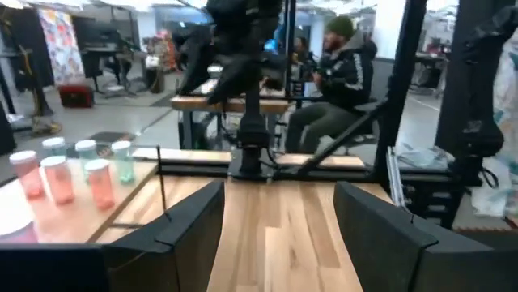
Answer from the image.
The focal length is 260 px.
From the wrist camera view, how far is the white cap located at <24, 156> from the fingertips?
The white cap located at <24, 156> is 38.7 cm away.
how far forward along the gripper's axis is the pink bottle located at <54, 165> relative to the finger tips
19.6 cm or so.
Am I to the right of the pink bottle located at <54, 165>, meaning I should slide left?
yes
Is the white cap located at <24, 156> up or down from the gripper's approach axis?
To aim directly at the white cap located at <24, 156>, the end effector must shift, in its own frame, down.
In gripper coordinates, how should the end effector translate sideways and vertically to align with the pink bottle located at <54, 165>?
The sideways and vertical offset from the gripper's axis to the pink bottle located at <54, 165> is 26.5 cm left and 7.5 cm down.
